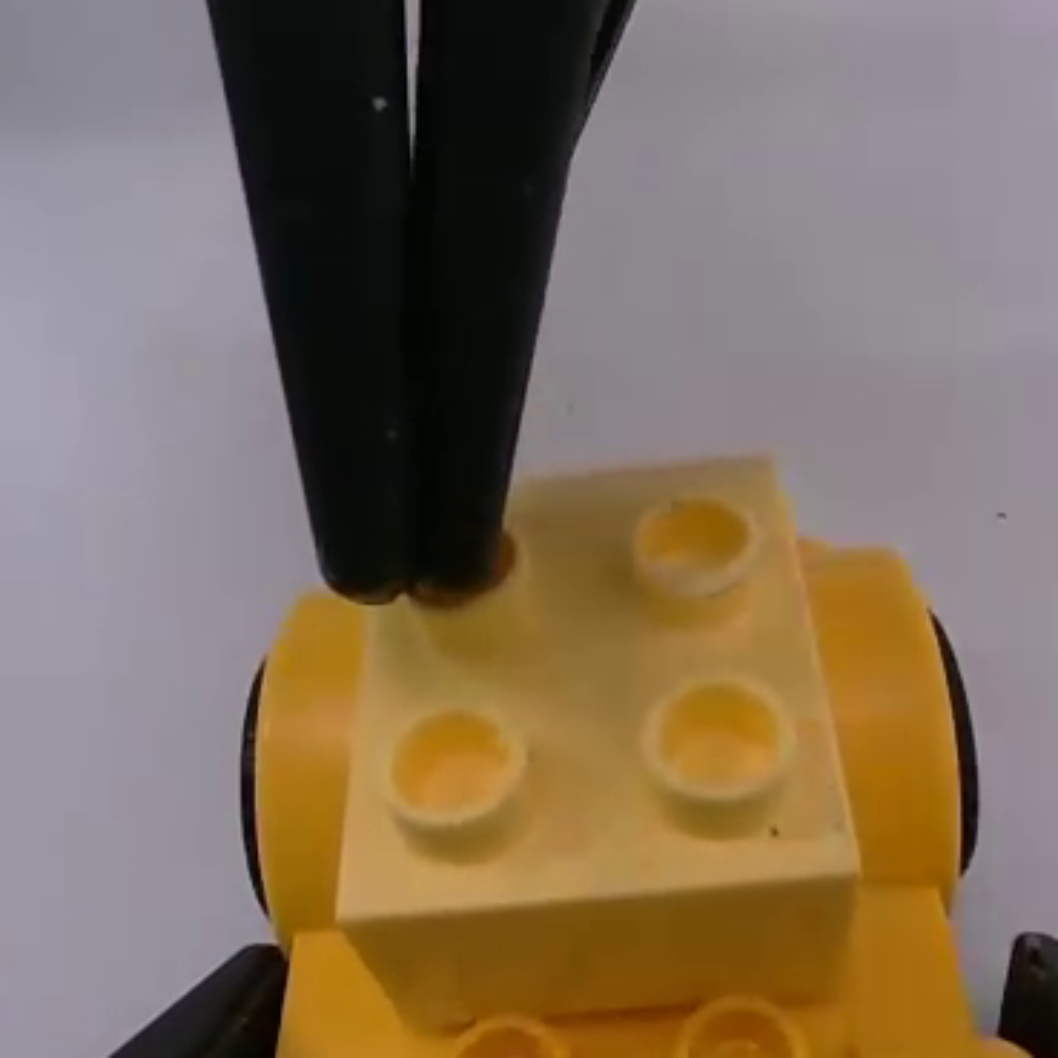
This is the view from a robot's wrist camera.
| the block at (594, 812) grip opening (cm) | 3 |
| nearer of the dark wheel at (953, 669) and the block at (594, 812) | block |
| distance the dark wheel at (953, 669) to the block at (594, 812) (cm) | 4 |
